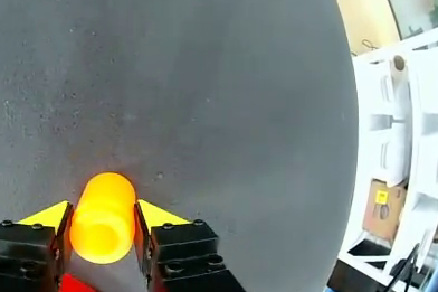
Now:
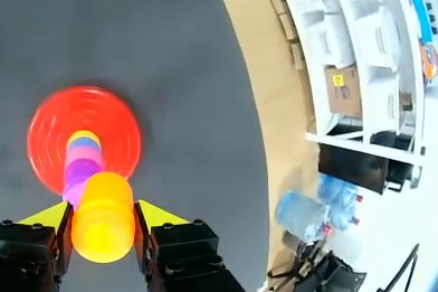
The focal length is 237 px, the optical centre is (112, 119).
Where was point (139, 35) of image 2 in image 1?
[204, 189]
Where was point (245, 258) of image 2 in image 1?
out of view
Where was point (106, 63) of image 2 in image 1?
hidden
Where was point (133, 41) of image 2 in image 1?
[184, 203]
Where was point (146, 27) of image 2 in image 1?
[229, 172]
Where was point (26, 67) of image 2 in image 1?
out of view
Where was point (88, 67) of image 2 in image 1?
hidden
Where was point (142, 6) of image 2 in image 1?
[237, 110]
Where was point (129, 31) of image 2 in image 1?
[182, 175]
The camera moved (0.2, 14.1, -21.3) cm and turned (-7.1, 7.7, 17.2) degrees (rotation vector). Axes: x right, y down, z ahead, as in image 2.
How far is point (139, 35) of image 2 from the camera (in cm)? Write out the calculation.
Match in image 1: (204, 189)
Lens distortion: too large to triangulate
Estimated depth ~ 35.1 cm
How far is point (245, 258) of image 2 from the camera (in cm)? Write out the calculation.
Match in image 1: out of view, so can't triangulate
Estimated depth ~ 40.7 cm
